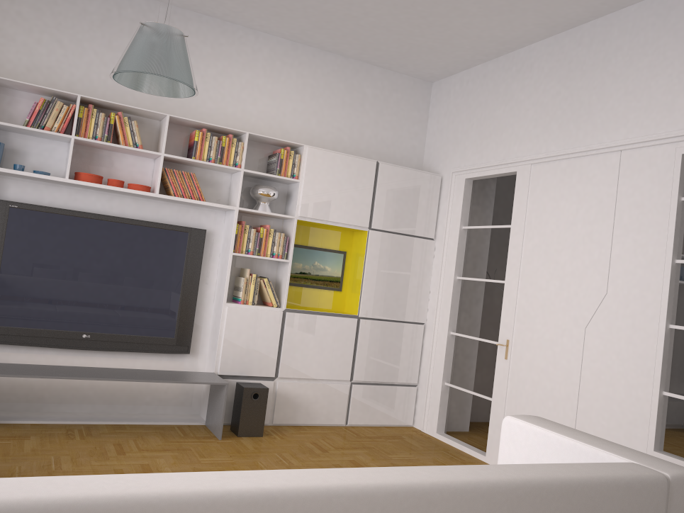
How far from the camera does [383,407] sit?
19.6 feet

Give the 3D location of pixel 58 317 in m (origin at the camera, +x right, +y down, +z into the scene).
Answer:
(-2.21, 0.48, 4.90)

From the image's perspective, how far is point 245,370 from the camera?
17.6 feet

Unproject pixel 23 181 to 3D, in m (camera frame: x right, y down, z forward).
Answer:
(-2.46, -0.58, 4.83)

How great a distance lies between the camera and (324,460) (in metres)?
4.64

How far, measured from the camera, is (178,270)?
5300 millimetres

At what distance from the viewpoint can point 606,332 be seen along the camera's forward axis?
14.0 ft

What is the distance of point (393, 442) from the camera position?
543cm

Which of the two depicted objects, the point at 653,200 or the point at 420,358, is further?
the point at 420,358

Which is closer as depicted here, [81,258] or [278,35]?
[81,258]

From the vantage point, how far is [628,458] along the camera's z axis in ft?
7.12

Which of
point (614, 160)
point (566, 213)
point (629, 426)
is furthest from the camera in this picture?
point (566, 213)

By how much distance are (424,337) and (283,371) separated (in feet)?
4.85

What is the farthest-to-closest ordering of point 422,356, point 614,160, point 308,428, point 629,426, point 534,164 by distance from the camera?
point 422,356 → point 308,428 → point 534,164 → point 614,160 → point 629,426

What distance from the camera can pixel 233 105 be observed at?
5644 millimetres

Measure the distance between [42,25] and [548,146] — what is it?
4.12 metres

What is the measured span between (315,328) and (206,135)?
1.92 meters

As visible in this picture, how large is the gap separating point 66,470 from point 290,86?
375 centimetres

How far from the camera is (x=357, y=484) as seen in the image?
153 centimetres

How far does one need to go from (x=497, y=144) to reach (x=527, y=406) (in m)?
2.24

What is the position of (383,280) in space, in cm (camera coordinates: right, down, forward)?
(39, 22, 593)

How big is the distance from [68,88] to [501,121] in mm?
3643

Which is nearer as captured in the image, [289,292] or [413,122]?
[289,292]
